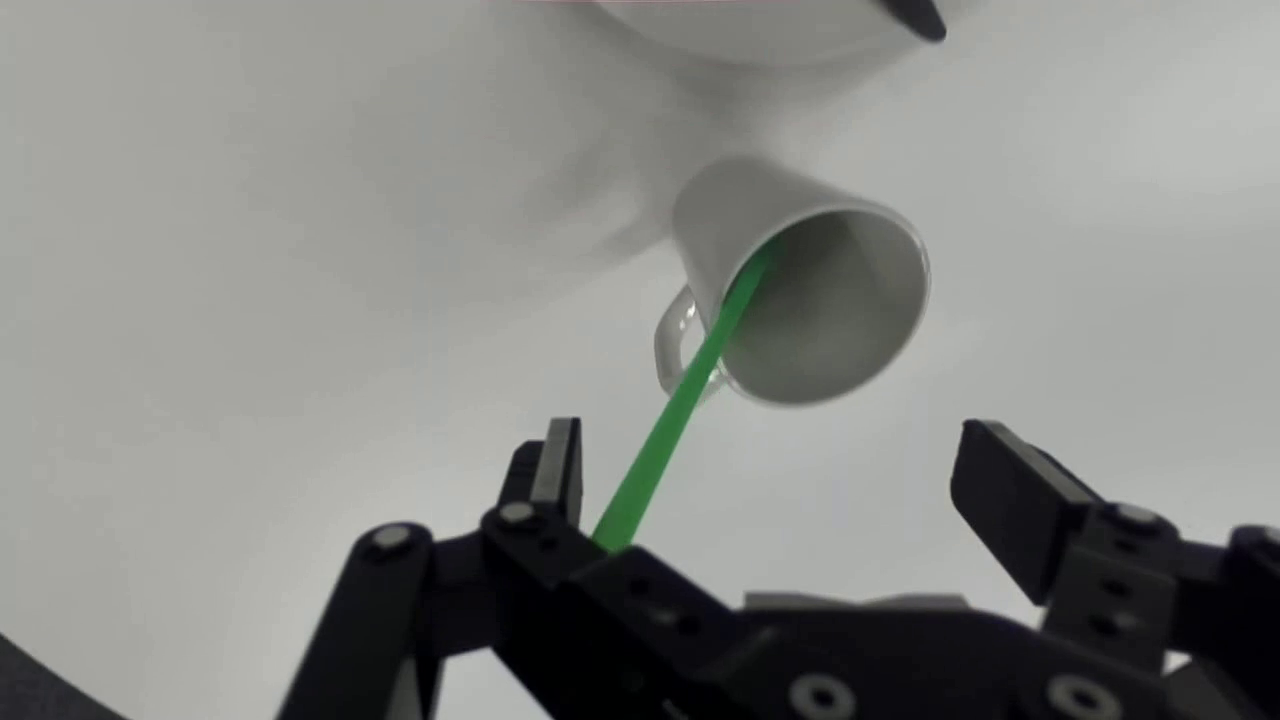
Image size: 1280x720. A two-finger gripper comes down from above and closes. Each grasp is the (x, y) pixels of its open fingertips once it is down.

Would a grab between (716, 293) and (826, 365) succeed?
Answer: No

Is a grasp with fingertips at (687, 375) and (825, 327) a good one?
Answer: No

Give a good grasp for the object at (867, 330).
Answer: [[687, 356], [850, 168]]

